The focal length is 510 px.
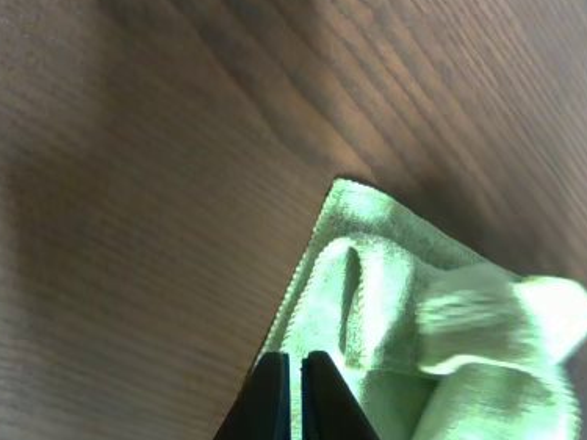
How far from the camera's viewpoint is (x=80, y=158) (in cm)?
15.0

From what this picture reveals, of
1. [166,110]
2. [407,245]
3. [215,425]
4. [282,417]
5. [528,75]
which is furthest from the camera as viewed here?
[528,75]

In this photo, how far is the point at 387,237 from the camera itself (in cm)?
23.1

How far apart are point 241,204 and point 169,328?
5.0cm

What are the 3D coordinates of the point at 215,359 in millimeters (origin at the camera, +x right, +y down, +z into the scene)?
(-29, 51, 189)

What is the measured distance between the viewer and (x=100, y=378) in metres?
0.165

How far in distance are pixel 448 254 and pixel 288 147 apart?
113 millimetres

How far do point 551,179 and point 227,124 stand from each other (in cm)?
22.5

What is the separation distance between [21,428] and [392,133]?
6.95 inches

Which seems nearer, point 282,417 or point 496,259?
point 282,417

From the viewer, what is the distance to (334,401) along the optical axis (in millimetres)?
70

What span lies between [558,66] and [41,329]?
300 mm

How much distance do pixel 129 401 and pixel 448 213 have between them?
17.0 cm

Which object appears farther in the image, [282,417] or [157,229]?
[157,229]

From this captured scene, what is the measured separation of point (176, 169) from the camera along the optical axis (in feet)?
0.553

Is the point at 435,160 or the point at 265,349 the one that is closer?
the point at 265,349

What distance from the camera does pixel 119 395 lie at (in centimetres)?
17.0

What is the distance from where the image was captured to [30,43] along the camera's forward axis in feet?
0.450

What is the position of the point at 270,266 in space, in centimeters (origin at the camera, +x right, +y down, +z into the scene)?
(-0.9, 1.8, 19.7)

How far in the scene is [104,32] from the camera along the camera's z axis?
0.487 feet

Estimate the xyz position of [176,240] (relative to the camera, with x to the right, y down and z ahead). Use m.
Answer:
(-0.040, 0.007, 0.173)

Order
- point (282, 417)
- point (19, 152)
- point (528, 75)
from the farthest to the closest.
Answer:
point (528, 75) → point (19, 152) → point (282, 417)

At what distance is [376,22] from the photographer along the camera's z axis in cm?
21.0
